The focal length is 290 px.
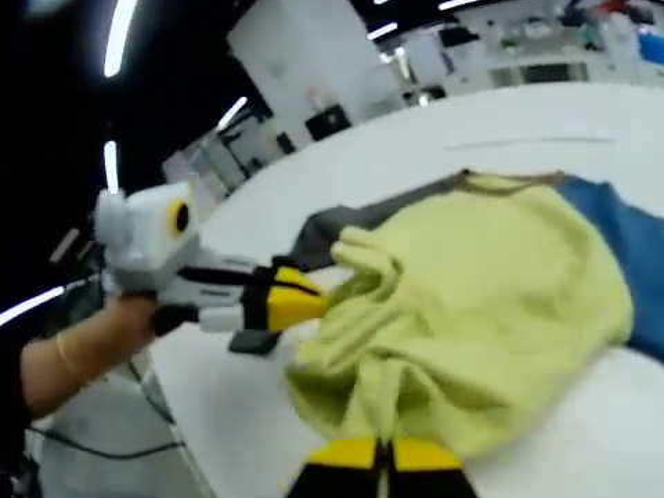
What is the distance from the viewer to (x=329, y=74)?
245.0 centimetres

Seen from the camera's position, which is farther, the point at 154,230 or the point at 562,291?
the point at 154,230

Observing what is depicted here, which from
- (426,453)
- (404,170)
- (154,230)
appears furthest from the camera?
(404,170)

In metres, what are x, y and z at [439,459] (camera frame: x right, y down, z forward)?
(0.034, 0.069, 0.073)

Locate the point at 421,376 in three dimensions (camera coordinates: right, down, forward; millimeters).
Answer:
(38, 55, 113)

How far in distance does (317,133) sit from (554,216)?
9.117ft

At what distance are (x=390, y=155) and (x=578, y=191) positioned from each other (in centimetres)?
43.2

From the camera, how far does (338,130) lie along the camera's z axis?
2.601 meters

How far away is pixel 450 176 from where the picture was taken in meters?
0.360

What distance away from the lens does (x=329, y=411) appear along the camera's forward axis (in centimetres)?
16.1

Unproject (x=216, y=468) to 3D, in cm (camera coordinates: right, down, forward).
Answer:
(-11.2, 18.2, 18.7)

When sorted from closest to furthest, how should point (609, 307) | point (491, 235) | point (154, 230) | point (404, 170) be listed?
point (609, 307) → point (154, 230) → point (491, 235) → point (404, 170)

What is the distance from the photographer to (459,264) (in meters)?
0.220

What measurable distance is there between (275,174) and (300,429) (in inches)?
49.54

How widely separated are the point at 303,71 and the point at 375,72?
0.721m

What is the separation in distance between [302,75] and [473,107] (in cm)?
247.0

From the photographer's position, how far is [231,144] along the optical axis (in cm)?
572.4

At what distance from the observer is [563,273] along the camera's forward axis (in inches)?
5.83

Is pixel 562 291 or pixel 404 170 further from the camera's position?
pixel 404 170

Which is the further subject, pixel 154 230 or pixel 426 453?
pixel 154 230

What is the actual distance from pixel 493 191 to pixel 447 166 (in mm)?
145

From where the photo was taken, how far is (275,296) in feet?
0.687

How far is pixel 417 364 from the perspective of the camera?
0.396 ft
